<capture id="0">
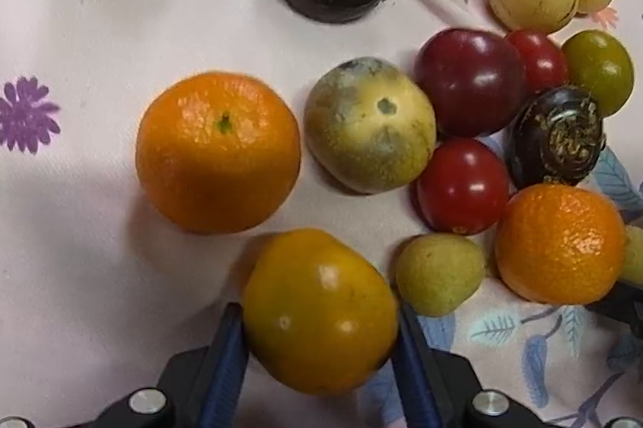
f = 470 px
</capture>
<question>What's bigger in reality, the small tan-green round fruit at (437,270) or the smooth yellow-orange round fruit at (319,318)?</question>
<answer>the smooth yellow-orange round fruit</answer>
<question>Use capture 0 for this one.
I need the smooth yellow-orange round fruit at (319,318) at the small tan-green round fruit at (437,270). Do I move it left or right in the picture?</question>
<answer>right</answer>
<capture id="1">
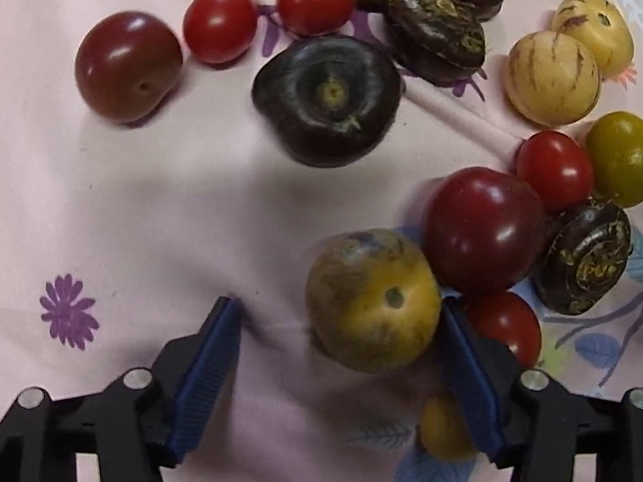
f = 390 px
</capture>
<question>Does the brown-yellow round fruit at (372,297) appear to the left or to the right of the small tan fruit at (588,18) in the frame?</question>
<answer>left</answer>
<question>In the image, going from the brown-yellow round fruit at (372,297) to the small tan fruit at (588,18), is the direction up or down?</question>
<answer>up</answer>
